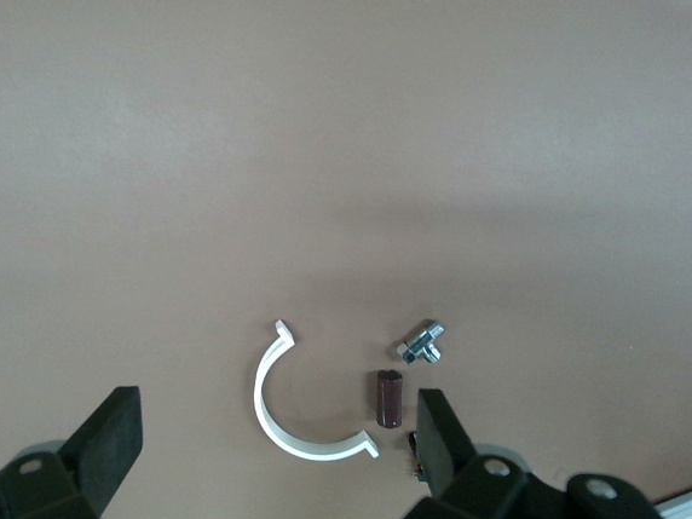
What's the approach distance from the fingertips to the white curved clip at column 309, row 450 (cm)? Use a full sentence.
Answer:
Only counting the approach direction, the white curved clip at column 309, row 450 is forward of the fingertip plane by 37.3 centimeters.
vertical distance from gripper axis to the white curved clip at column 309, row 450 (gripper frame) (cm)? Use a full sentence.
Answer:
Seen from the wrist camera, the white curved clip at column 309, row 450 sits off the gripper axis vertically, at 22.5 centimeters down.
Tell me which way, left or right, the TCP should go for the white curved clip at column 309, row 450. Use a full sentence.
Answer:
The side of the gripper that the white curved clip at column 309, row 450 is on is the right.
